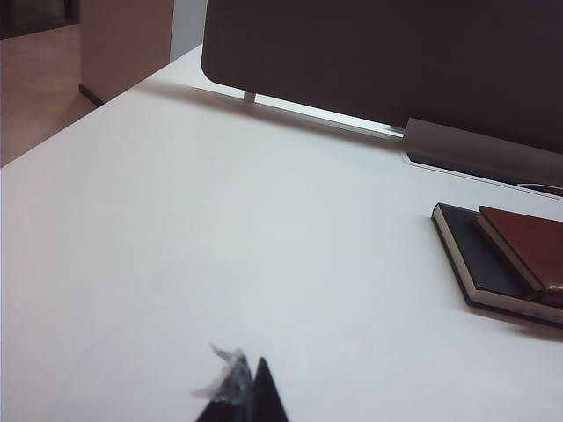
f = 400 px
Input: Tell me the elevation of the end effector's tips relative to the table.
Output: The drop is 0.150 m.
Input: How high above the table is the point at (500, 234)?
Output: Its height is 0.044 m.
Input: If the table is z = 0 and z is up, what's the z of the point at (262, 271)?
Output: Its height is 0.000 m.
